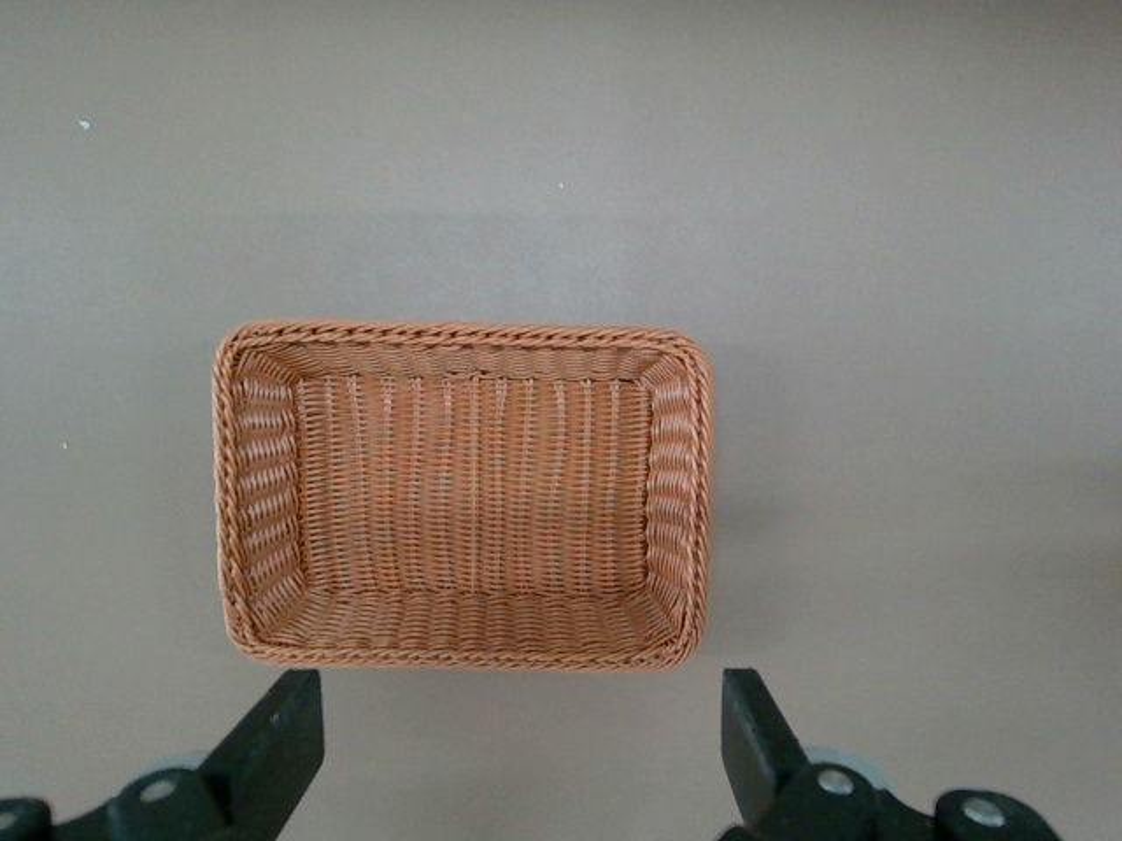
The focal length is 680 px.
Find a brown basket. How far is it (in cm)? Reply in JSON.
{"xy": [449, 494], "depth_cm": 52.7}
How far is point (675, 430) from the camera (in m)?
0.49
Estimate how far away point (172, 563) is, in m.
0.53
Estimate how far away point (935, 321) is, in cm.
52.4
